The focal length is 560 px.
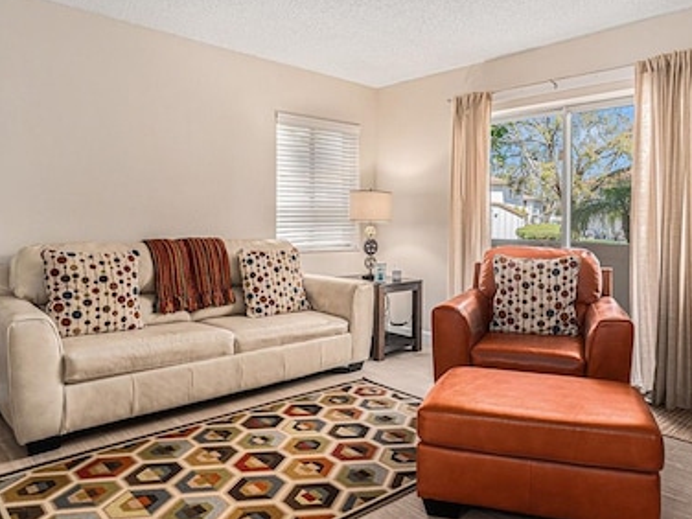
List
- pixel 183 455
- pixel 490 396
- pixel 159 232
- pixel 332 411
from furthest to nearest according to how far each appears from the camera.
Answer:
pixel 159 232
pixel 332 411
pixel 183 455
pixel 490 396

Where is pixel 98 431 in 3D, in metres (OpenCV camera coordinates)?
(-1.26, 0.89, 3.19)

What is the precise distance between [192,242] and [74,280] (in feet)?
2.79

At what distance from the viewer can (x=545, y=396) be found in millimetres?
2134

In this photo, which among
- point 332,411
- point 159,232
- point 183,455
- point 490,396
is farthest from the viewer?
point 159,232

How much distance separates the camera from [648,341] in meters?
3.42

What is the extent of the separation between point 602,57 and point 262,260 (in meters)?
2.77

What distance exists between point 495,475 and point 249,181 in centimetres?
326

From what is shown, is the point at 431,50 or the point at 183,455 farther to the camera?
the point at 431,50

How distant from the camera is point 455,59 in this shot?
446cm

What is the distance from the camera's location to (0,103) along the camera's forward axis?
357 cm

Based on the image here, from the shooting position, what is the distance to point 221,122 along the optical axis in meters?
4.47

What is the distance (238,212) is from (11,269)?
5.19 ft

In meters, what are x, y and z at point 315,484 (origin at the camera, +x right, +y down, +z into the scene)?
(-0.11, 0.95, 2.46)

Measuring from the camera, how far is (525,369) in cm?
277

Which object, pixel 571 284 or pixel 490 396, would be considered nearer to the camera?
pixel 490 396

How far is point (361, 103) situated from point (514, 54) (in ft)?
5.41

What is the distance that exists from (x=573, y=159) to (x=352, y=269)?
234 centimetres

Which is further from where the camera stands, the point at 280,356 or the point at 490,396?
the point at 280,356

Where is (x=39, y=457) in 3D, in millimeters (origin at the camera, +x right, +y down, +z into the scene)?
(-1394, 910, 2883)

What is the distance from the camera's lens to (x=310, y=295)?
4.32 meters

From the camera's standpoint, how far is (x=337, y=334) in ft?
13.2

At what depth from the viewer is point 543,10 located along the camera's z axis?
3.32 m
